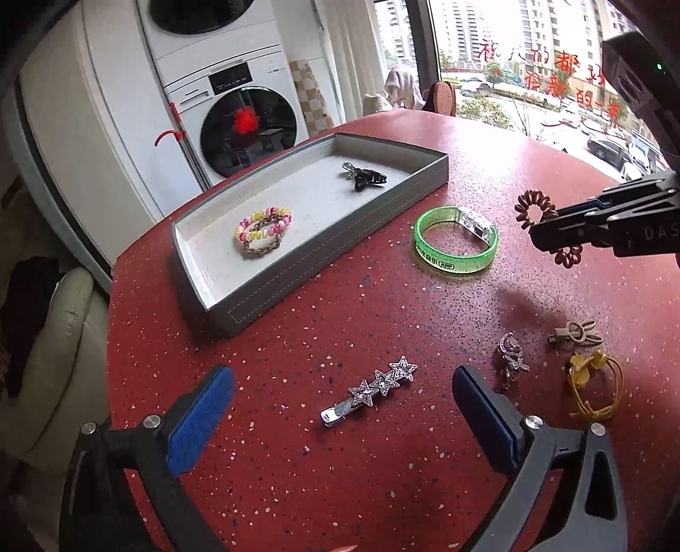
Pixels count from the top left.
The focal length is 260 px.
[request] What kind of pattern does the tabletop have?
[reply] It is covered in small light and dark speckles.
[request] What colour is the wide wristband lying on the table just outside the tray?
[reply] Bright green
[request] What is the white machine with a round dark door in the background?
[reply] It is a front-loading laundry machine, most likely a washing machine.
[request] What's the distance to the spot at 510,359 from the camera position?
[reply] 12.8 cm.
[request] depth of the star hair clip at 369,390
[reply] 14.6 cm.
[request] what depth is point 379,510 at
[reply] 10.1 cm.
